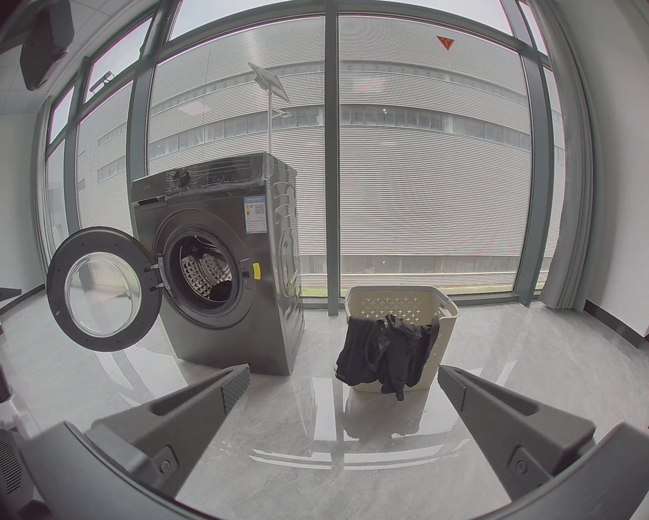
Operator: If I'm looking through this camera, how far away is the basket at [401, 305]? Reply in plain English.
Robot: Along the camera's viewing axis, the basket at [401, 305] is 31.7 in out.
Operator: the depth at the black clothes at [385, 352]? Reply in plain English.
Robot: The distance from the camera to the black clothes at [385, 352] comes out to 20.9 in.
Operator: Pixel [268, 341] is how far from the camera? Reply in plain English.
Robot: The distance between the lens and pixel [268, 341] is 28.1 in.
